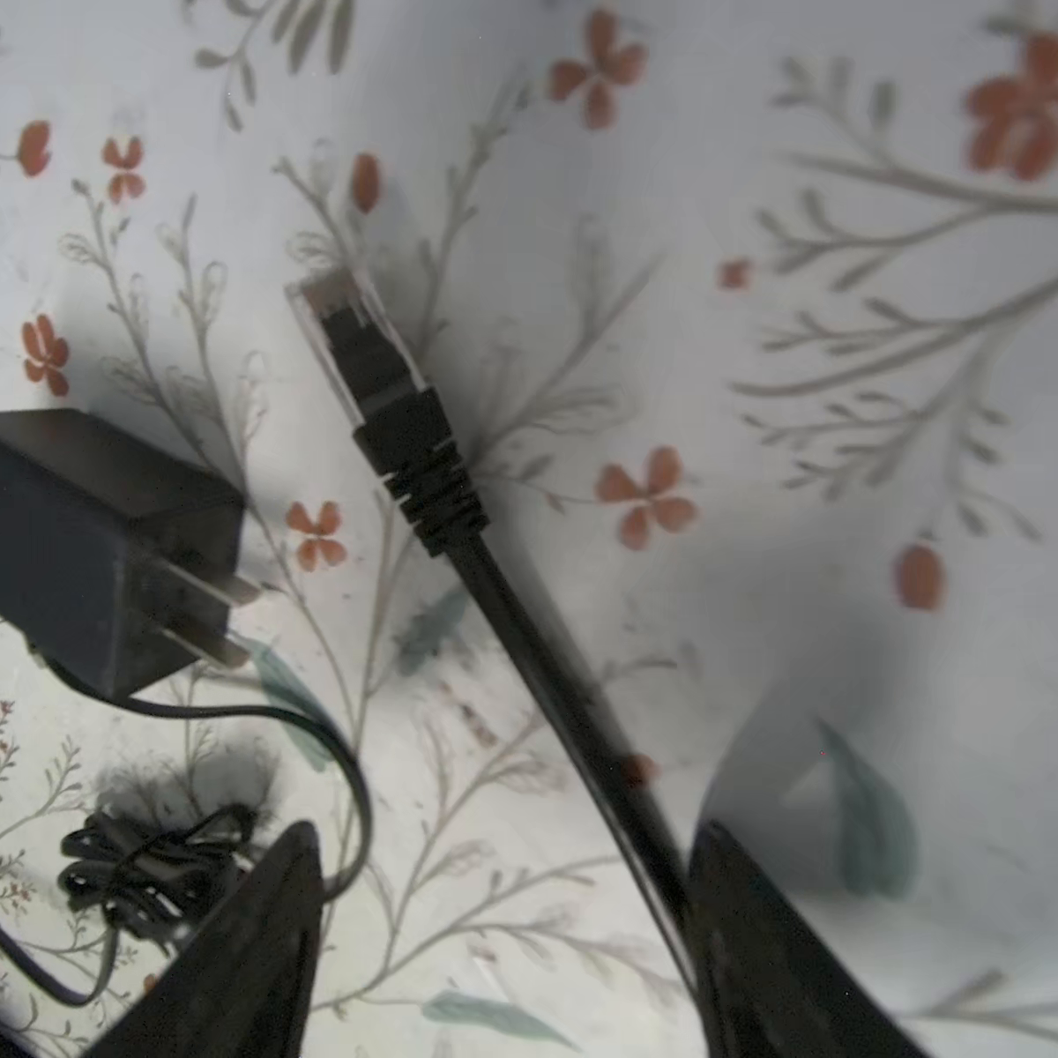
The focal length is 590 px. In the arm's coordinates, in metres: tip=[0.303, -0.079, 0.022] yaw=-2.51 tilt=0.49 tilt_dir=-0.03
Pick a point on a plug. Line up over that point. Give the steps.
Plug: at (92, 531)
Going straight down, the gripper lands at: (527, 805)
Offset right in the picture ≈ -0.070 m
Offset up in the picture ≈ 0.047 m
Picture right, in the arm's axes = (cos(yaw), sin(yaw)) = (cos(-2.51), sin(-2.51)) = (-0.807, -0.590)
Picture up, in the arm's axes = (-sin(yaw), cos(yaw)) = (0.590, -0.807)
Move = offset right × picture right + offset up × picture up = -0.070 × (-0.807, -0.590) + 0.047 × (0.590, -0.807) = (0.084, 0.003) m
Target = tip + move = (0.303, -0.079) + (0.084, 0.003) = (0.387, -0.076) m
Distance to move = √(0.084² + 0.003²) = 0.084 m
Already lined up (within 0.02 m)? 0.084 ≥ 0.02, so no
